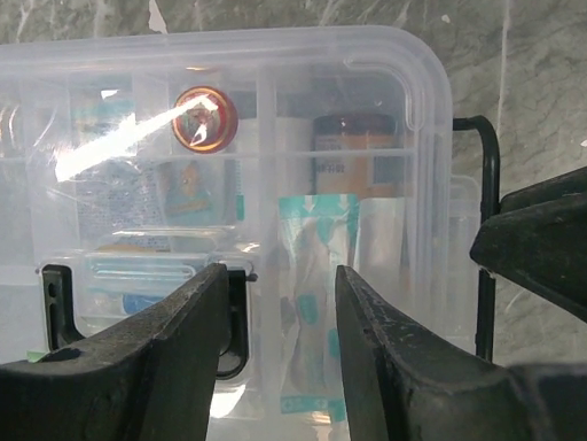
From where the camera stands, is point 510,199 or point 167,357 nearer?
point 167,357

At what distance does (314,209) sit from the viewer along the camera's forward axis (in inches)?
6.05

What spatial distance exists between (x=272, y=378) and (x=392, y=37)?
4.84 inches

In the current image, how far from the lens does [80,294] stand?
16.5 cm

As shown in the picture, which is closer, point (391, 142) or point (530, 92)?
point (391, 142)

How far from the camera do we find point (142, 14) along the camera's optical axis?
0.288 metres

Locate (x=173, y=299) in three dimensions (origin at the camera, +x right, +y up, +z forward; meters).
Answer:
(-0.029, -0.019, 0.109)

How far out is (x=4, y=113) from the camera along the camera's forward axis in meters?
0.166

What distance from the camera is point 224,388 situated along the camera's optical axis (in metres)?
0.163

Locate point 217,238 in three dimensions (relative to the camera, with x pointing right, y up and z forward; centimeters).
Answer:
(-2.7, -0.6, 15.9)

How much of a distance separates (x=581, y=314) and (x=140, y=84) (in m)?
0.150

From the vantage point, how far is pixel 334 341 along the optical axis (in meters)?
0.158

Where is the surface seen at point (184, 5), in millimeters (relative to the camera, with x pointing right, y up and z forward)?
(-69, 136, 283)

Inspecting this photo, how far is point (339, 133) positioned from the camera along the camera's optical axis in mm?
149

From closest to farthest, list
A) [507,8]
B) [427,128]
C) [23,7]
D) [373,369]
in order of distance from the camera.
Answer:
[373,369]
[427,128]
[507,8]
[23,7]

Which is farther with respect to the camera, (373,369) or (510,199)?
(510,199)

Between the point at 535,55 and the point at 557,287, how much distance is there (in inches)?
7.73

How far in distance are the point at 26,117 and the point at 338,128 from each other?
114 millimetres

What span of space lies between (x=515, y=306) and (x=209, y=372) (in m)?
0.217

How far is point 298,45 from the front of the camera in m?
0.145

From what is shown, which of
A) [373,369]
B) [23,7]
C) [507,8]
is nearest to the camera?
[373,369]

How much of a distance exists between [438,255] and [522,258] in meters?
0.035

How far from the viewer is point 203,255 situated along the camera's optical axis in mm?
160
